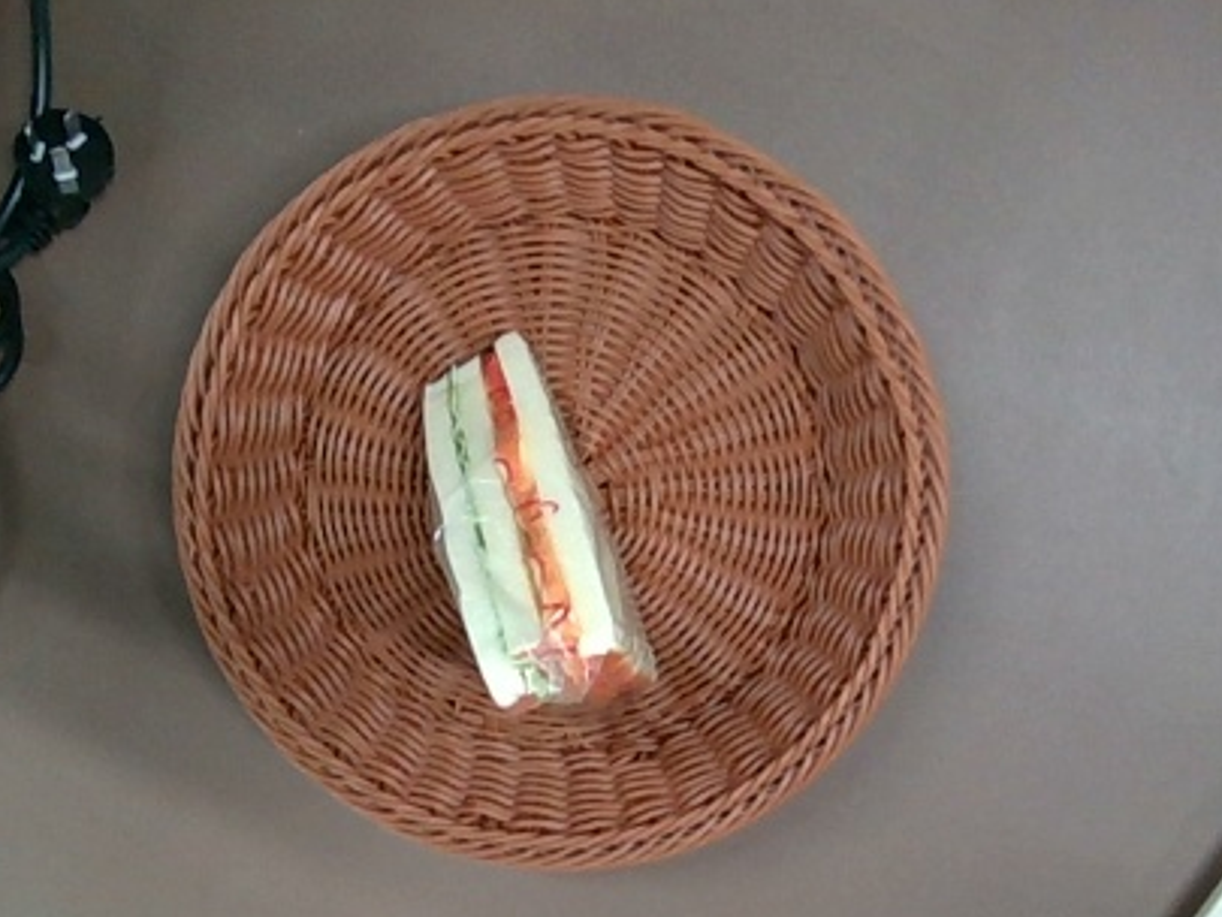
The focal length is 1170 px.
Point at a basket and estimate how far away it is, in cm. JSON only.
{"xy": [795, 387], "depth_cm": 46.5}
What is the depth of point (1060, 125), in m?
0.451
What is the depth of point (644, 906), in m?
0.538
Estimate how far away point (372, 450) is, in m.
0.482
